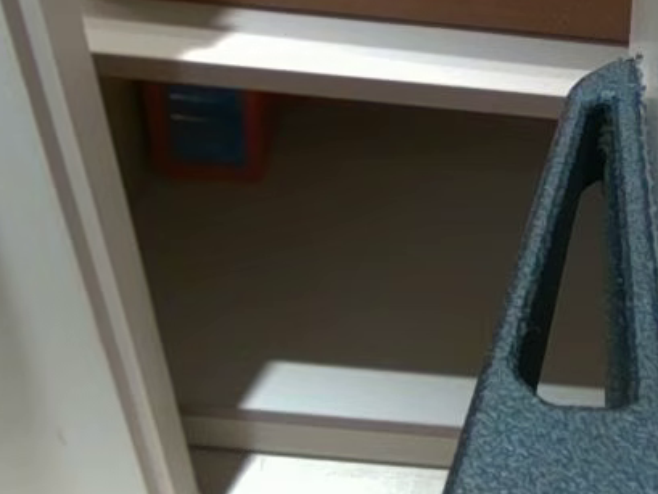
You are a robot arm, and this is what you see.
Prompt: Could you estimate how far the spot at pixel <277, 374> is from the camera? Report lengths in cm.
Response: The spot at pixel <277, 374> is at a depth of 93.0 cm.

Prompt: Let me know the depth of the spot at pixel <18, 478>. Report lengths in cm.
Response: Measured from the camera, the spot at pixel <18, 478> is 82.1 cm away.

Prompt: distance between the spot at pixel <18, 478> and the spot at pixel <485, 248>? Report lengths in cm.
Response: The spot at pixel <18, 478> and the spot at pixel <485, 248> are 43.8 cm apart.

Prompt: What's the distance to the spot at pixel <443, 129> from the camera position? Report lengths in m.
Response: The camera sees the spot at pixel <443, 129> at a depth of 1.106 m.

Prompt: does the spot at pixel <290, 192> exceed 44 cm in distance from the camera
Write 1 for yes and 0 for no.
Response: 1

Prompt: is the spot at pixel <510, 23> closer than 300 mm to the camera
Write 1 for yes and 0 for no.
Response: 0

